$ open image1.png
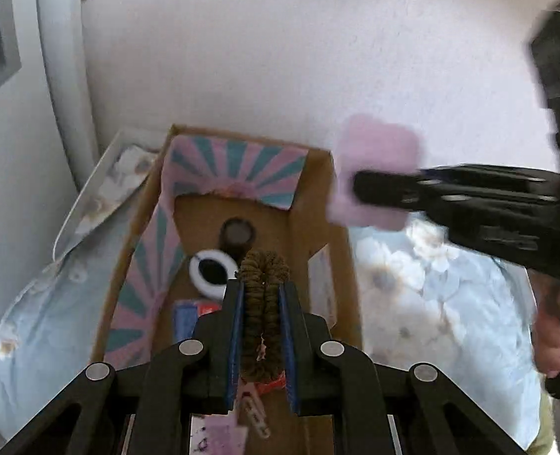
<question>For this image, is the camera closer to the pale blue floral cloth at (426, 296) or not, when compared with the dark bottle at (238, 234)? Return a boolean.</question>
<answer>False</answer>
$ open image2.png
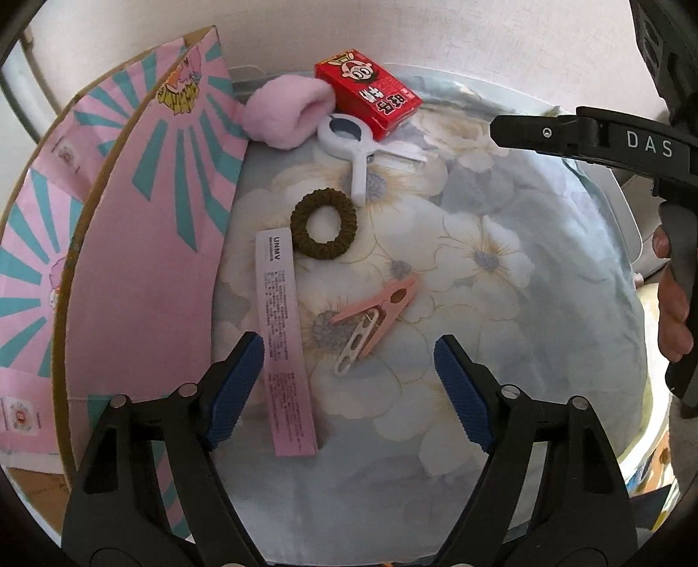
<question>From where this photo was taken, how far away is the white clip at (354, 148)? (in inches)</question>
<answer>7.0 inches.</answer>
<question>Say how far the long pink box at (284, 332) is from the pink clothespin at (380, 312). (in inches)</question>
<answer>2.1 inches.</answer>
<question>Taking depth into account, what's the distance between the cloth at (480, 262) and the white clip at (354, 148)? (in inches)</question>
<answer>4.6 inches.</answer>
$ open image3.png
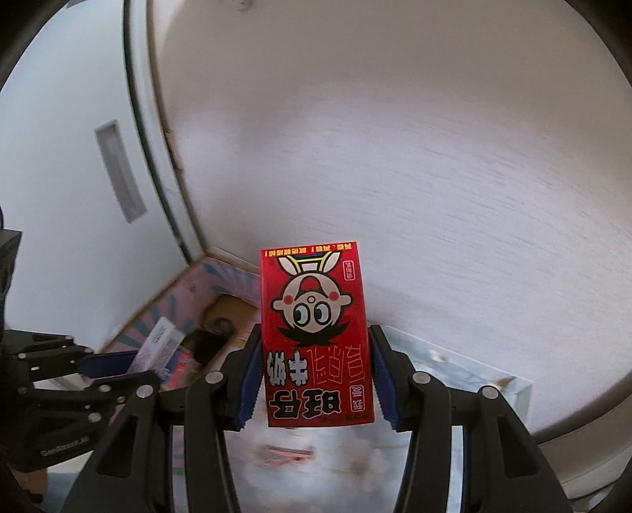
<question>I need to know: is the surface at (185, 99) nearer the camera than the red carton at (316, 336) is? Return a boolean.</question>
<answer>False</answer>
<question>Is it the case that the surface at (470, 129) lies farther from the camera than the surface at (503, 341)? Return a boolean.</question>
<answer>False</answer>
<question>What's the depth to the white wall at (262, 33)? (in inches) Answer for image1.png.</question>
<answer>10.2 inches.</answer>
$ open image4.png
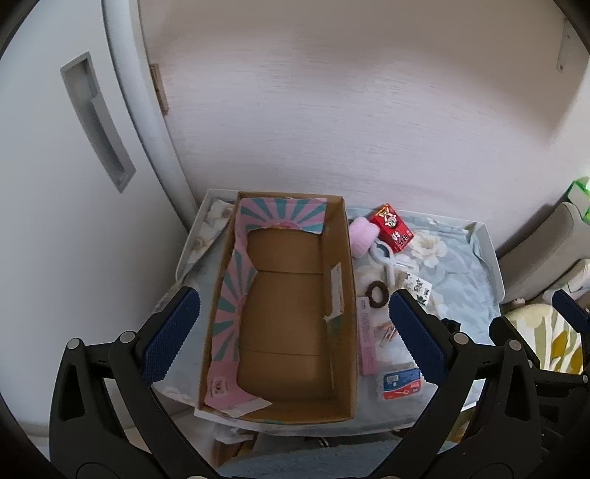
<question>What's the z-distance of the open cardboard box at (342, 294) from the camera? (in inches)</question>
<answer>11.1 inches.</answer>
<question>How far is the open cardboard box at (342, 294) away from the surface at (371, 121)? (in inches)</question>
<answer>9.6 inches.</answer>
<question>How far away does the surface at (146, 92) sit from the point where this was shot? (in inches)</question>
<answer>8.7 inches.</answer>
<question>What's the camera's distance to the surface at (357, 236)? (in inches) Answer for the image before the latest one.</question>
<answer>10.9 inches.</answer>
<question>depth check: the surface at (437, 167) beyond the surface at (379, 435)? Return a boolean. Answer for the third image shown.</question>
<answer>False</answer>
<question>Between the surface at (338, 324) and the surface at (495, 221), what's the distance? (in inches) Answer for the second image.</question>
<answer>5.1 inches.</answer>
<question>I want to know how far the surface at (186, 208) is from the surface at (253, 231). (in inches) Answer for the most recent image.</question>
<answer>5.8 inches.</answer>
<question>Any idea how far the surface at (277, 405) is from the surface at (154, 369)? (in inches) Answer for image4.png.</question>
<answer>10.3 inches.</answer>
